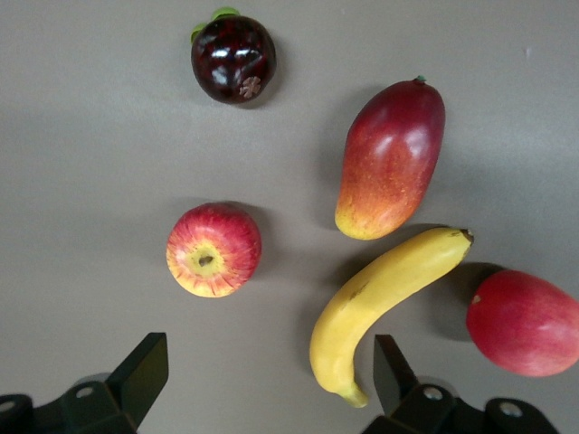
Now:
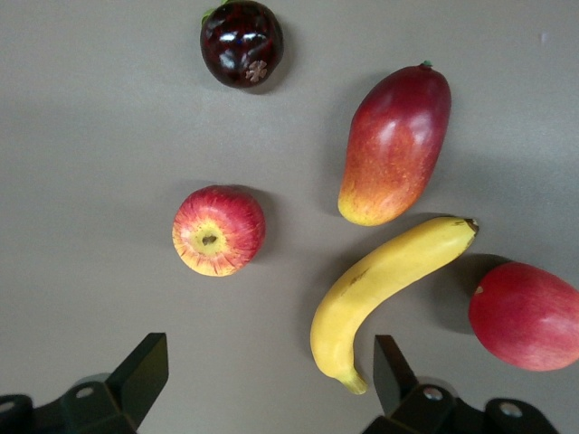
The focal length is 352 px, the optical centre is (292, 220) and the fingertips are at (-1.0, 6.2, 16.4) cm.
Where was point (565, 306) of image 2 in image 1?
[562, 313]
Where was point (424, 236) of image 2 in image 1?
[422, 248]
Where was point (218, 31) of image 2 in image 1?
[211, 47]
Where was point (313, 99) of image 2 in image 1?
[306, 113]
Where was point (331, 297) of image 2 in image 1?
[330, 312]
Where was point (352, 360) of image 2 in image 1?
[352, 374]
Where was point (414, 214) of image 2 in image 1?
[410, 225]
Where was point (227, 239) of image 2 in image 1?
[224, 260]
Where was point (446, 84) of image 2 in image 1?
[440, 99]
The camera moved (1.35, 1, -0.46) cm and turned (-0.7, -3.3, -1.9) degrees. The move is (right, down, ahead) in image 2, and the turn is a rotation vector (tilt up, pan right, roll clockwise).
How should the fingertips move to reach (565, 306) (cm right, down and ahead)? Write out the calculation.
Same point in image 1: (562, 313)
Lens distortion: small
With the camera's turn undone = (562, 313) rotated by (0.7, 3.3, 1.9) degrees = (591, 322)
Shift in x = 591 - 565 = 26 px
Pixels from centre = 591 - 292 = 299 px
Depth = (focal length · move right - pixels from centre · move ahead) / shift = (352 · 1.35 - 299 · (-0.46)) / 26 = (475.2 - (-137.54)) / 26 = 612.74 / 26 = 23.6 cm
Right of the camera ≈ 18.6 cm
Down from the camera ≈ 5.9 cm
Offset = (right, down, depth) - fingertips = (18.6, 5.9, 23.6) - (-1.0, 6.2, 16.4) = (19.6, -0.3, 7.2) cm
Between the fingers? no
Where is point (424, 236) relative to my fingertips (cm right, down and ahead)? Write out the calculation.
Same point in image 1: (422, 248)
Lens distortion: small
With the camera's turn undone = (422, 248) rotated by (0.7, 3.3, 1.9) degrees = (444, 249)
Shift in x = 444 - 424 = 20 px
Pixels from centre = 444 - 292 = 152 px
Depth = (focal length · move right - pixels from centre · move ahead) / shift = (352 · 1.35 - 152 · (-0.46)) / 20 = (475.2 - (-69.92)) / 20 = 545.12 / 20 = 27.3 cm
Right of the camera = (x - centre x) · depth / focal length = (424 - 292) · 27.3 / 352 = 10.2 cm
Down from the camera = (y - centre y) · depth / focal length = (236 - 220) · 27.3 / 352 = 1.2 cm
Offset = (right, down, depth) - fingertips = (10.2, 1.2, 27.3) - (-1.0, 6.2, 16.4) = (11.2, -5.0, 10.9) cm
Between the fingers? no
